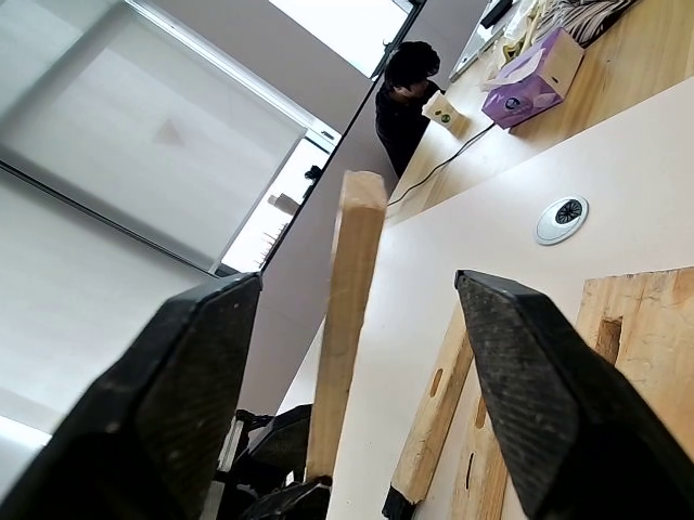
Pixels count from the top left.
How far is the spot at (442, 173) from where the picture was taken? About 70.8 centimeters
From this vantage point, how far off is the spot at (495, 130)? About 58.5 centimeters
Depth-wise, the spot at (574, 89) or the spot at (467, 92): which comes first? The spot at (574, 89)
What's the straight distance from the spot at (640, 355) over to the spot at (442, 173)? About 58.3 centimeters
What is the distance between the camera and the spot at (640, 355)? About 18.7 centimeters
